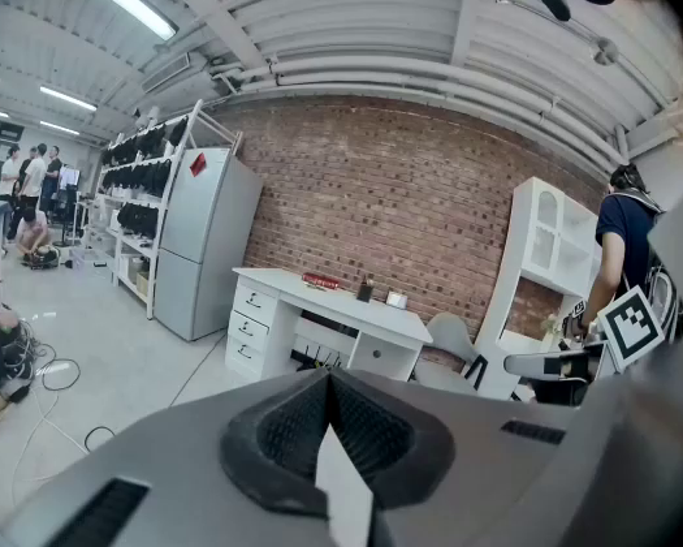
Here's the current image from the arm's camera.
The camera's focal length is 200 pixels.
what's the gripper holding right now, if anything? a thin white pointed piece, it seems
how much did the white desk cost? can't tell from the photo
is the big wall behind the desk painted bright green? no, it's a reddish-brown brick wall.
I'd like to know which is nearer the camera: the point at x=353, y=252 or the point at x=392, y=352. The point at x=392, y=352 is closest.
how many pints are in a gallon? 8 pints
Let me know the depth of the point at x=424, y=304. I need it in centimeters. About 146.2cm.
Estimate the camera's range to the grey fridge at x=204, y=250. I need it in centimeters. Close to 121.0cm.
